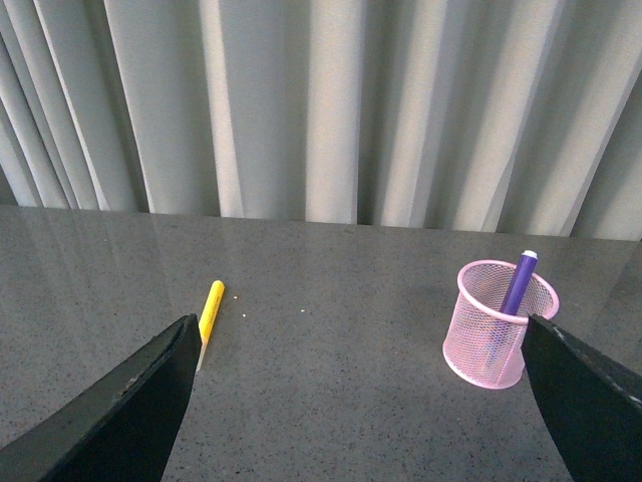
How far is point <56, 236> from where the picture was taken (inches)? approximately 24.2 in
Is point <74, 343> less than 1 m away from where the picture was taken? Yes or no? yes
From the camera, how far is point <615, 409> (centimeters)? approximately 7.2 cm
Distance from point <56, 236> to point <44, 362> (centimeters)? approximately 28.3 cm
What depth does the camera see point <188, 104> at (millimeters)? approximately 608 mm
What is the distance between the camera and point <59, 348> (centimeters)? approximately 41.7 cm
